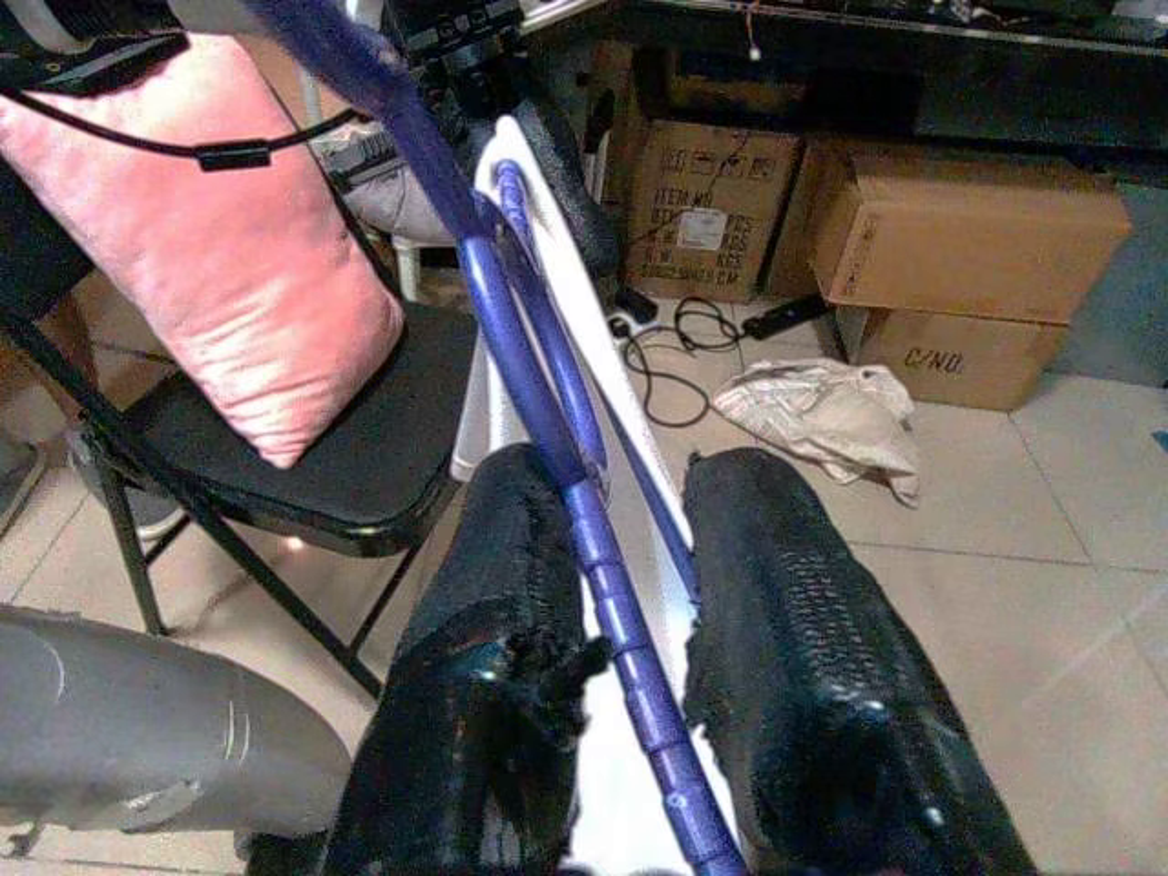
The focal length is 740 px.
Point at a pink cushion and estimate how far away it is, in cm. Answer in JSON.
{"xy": [249, 278], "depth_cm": 72.7}
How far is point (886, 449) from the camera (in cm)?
118.1
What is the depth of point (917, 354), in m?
1.33
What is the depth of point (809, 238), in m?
1.41
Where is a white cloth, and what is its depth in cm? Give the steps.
Pixel: (836, 415)
Opposite edges: (732, 380), (913, 442)
Span in the image = √((913 - 732)² + (442 - 380)²) = 191 px
Physical span ≈ 33.2 cm
Distance = focal length × physical span / span in the image = 740 × 33.2 / 191 = 128.6 cm
